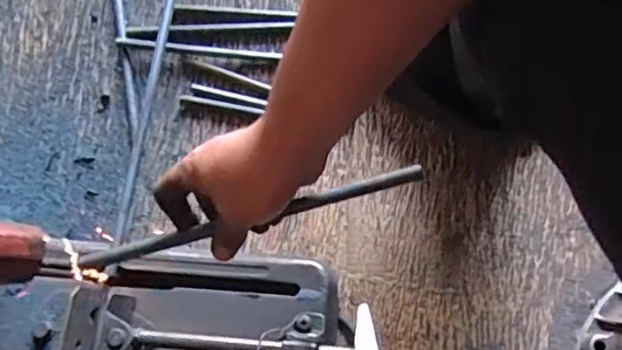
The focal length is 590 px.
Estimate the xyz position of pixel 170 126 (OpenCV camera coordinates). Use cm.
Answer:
(-17.8, -6.2, 77.0)

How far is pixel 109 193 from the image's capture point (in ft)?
2.488

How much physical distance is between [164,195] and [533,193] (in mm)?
459

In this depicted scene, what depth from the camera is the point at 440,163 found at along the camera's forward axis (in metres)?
0.724

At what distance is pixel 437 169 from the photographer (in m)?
0.721

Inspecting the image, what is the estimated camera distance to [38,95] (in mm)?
802

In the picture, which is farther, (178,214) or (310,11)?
(178,214)

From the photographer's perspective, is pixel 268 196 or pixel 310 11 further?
pixel 268 196

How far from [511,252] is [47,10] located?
27.24 inches

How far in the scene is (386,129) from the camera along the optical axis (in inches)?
29.02

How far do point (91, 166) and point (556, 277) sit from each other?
1.923 ft

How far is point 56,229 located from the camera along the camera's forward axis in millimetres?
750

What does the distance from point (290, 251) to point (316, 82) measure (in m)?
0.391

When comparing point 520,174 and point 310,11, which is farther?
point 520,174

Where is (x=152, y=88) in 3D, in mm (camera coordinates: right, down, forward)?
(-205, -113, 781)

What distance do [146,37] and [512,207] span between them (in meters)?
0.516

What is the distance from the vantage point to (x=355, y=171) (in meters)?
0.734

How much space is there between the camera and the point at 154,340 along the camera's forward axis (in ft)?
1.975

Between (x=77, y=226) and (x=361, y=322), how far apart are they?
0.378 m

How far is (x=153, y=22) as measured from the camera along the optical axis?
2.683 feet

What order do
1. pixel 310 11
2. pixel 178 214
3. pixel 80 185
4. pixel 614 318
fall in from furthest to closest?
pixel 80 185
pixel 614 318
pixel 178 214
pixel 310 11

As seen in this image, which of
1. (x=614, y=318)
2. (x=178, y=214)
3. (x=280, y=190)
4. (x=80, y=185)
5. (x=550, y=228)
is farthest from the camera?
(x=80, y=185)

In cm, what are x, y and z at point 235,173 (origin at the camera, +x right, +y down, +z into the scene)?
(-4.8, -0.1, 38.4)
